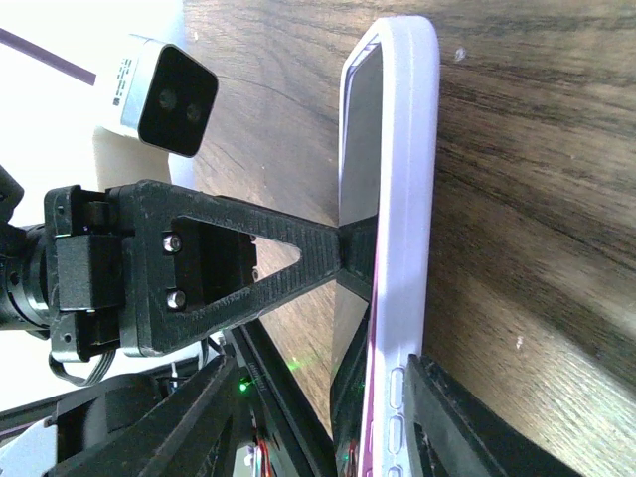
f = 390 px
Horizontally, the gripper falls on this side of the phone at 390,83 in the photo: left
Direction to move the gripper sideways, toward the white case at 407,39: right.
